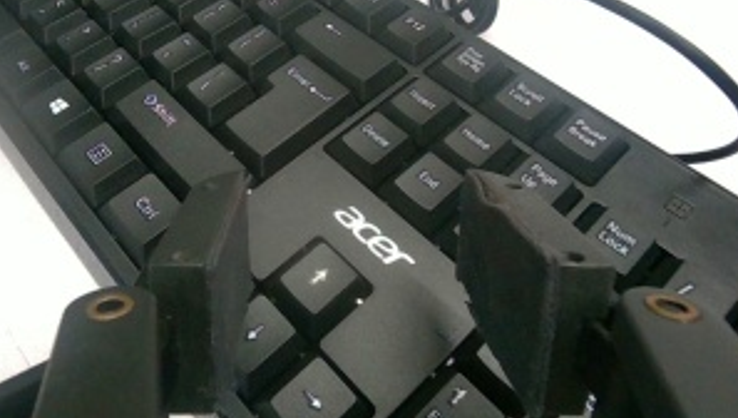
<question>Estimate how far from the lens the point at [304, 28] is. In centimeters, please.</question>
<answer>16.5</answer>
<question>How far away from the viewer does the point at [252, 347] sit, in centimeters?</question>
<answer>11.6</answer>
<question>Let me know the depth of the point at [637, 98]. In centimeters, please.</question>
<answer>18.9</answer>
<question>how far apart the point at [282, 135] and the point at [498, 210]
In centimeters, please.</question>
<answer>7.4</answer>
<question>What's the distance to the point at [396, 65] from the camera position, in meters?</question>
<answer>0.160</answer>
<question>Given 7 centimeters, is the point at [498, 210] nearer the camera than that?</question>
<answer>No.</answer>
